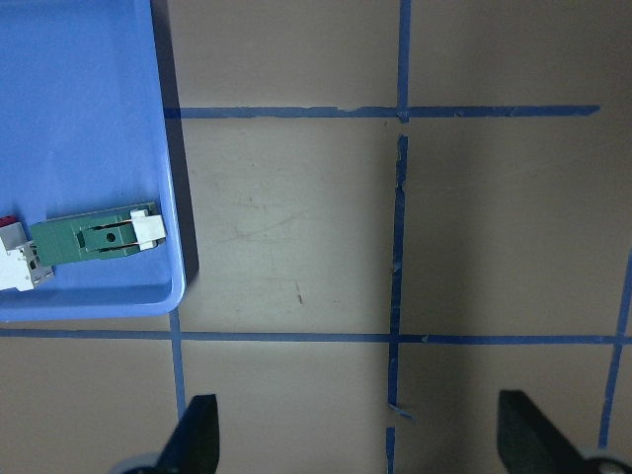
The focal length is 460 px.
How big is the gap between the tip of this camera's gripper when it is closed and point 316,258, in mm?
323

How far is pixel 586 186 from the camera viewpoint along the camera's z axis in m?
0.45

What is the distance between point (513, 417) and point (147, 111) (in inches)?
16.70

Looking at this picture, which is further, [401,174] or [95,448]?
[95,448]

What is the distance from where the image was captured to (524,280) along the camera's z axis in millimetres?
478

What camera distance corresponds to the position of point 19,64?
1.450ft

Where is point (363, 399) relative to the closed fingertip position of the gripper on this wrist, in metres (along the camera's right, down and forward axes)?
(0.039, 0.125, 0.359)

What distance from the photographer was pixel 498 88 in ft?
1.42

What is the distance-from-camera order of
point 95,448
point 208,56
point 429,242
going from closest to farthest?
point 208,56 < point 429,242 < point 95,448

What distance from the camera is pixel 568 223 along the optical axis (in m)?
0.46

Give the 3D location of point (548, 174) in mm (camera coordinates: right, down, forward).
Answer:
(226, -63, 450)

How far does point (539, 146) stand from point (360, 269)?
21.2cm

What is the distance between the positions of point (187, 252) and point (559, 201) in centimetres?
38.3

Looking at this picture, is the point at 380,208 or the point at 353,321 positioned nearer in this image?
the point at 380,208

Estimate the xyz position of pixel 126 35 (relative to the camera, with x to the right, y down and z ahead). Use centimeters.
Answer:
(-18.1, -19.2, 43.1)

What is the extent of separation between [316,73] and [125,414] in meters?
0.44

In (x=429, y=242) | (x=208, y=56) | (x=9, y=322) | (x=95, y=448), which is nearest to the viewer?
(x=208, y=56)

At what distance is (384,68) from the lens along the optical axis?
17.00 inches

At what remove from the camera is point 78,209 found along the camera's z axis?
47.5 centimetres

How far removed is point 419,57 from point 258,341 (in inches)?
13.17

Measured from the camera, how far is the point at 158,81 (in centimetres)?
41.4

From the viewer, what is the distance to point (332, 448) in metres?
0.54

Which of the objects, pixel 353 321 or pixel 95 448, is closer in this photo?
pixel 353 321

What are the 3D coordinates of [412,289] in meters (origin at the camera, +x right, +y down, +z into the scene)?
(0.099, 0.054, 0.485)

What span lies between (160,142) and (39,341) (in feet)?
0.92

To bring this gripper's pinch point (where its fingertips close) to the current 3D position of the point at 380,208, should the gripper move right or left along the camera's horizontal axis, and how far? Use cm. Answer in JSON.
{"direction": "right", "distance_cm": 5.0}

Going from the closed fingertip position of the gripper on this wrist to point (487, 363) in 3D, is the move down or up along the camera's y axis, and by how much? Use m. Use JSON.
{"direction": "down", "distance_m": 0.080}
